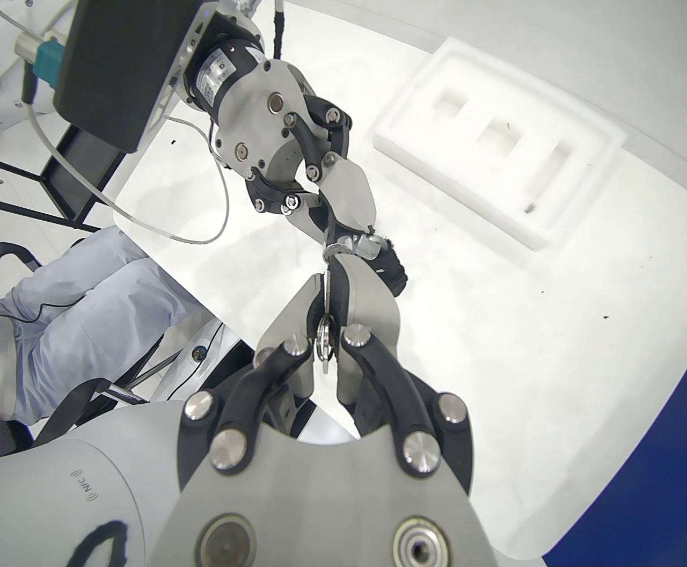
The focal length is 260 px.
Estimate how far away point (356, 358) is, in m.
0.083
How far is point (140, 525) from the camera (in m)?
0.242
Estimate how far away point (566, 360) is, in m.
0.335
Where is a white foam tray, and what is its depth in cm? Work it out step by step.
Location: (509, 144)
Endpoints: (459, 200), (538, 79)
Size in pixels = √((538 − 459)² + (200 − 79)²) = 145 px
Actual size ≈ 20.8 cm
Depth = focal length × actual size / size in pixels = 260 × 20.8 / 145 = 37.3 cm
